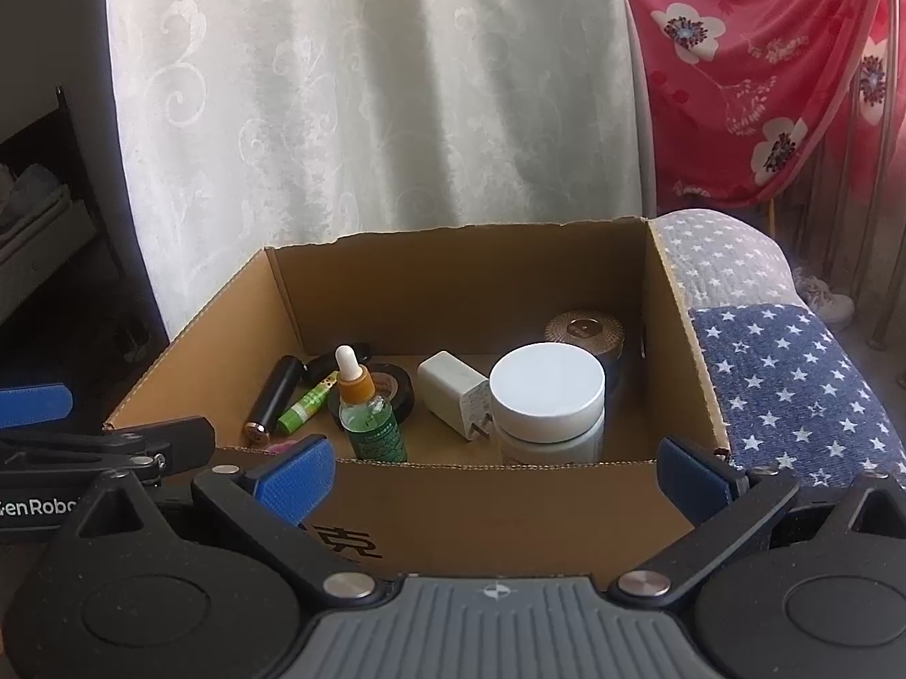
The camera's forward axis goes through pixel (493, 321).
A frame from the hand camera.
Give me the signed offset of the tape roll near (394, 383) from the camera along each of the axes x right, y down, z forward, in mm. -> [-76, 49, 367]
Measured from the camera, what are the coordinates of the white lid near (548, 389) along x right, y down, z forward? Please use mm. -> [21, 30, 209]
